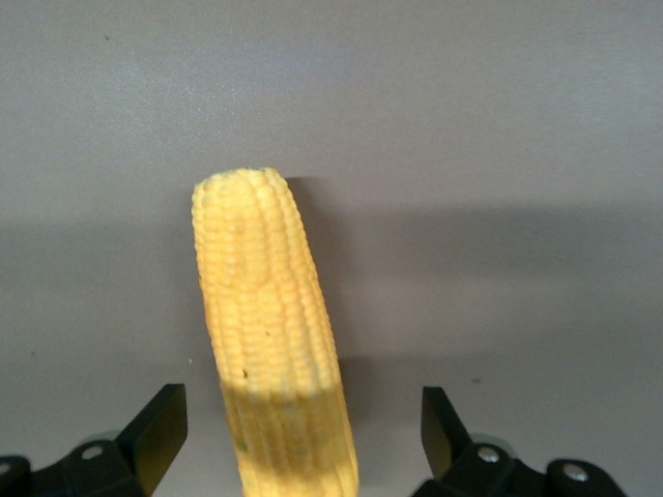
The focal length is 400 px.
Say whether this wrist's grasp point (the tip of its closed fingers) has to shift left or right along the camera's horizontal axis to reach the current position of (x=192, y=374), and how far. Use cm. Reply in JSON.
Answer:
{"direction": "left", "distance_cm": 5.9}

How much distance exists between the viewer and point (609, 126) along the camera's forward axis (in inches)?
6.51

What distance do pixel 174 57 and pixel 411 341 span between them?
0.163 meters

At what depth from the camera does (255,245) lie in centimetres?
13.7

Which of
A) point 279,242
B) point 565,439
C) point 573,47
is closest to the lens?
point 279,242

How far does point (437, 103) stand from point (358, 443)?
16.5 centimetres

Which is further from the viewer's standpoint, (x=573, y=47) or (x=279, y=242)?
(x=573, y=47)

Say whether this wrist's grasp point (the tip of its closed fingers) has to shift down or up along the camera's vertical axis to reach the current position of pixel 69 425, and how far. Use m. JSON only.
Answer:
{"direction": "down", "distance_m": 0.031}

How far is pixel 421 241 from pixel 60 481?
0.480ft

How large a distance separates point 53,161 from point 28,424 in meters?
0.137

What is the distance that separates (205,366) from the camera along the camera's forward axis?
0.195 m

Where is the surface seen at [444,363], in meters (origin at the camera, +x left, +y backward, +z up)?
(-0.053, -0.190, -0.054)

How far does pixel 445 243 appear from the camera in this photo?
0.584ft

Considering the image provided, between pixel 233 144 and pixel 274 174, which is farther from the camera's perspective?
pixel 233 144

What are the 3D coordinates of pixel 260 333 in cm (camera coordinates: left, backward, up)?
(2.6, -14.0, -2.9)

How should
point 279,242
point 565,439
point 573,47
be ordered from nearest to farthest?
point 279,242 < point 573,47 < point 565,439

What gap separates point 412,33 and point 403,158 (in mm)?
50

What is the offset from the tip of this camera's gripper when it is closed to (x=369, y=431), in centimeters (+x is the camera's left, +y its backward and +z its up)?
(-2.8, -3.5, -3.1)

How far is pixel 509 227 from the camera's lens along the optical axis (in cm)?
17.5

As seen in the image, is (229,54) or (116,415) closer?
(229,54)

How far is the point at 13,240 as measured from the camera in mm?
186

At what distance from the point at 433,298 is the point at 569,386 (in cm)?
8.0

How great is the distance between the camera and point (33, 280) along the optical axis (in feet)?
0.622

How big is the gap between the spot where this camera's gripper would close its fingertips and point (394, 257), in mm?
70

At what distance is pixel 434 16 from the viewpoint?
0.524 feet

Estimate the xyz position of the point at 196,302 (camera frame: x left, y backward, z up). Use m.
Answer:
(0.065, -0.189, -0.025)

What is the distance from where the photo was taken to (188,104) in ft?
0.559
